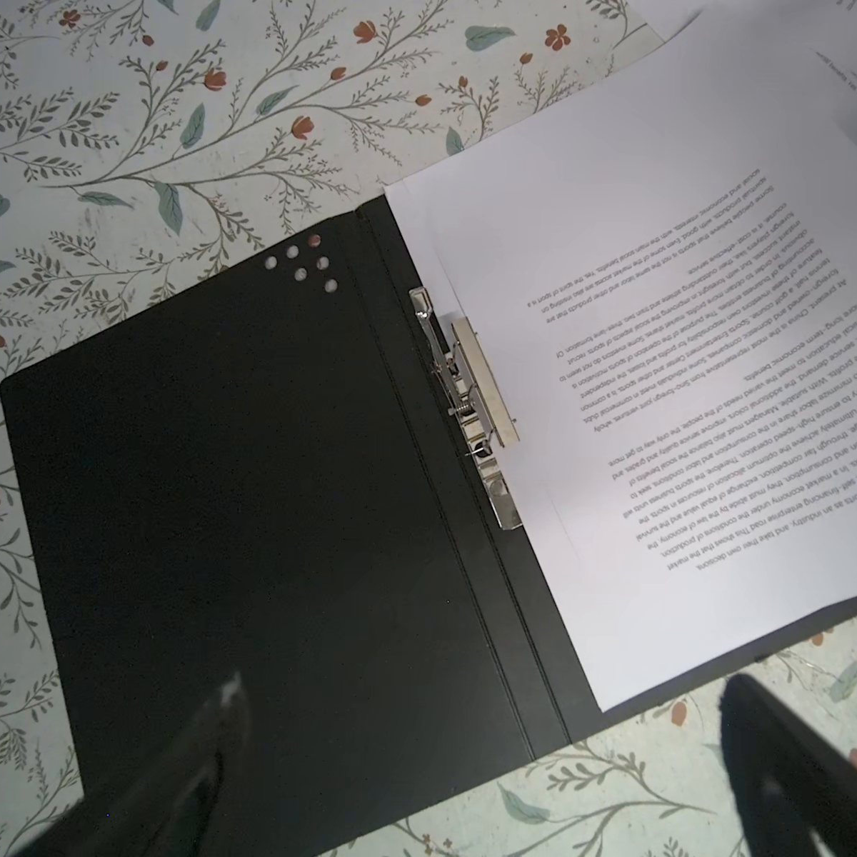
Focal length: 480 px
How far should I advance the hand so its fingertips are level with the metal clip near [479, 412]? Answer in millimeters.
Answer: 179 mm.
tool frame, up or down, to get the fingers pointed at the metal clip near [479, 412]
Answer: Go down.
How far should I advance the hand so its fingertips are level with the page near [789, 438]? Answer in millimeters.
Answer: 161 mm.
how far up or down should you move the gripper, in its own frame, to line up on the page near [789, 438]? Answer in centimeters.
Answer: The gripper should go 3.0 cm down.
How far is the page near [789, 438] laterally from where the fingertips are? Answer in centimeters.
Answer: About 16.5 cm to the right.
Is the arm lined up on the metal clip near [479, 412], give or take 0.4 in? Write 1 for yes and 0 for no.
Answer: 0
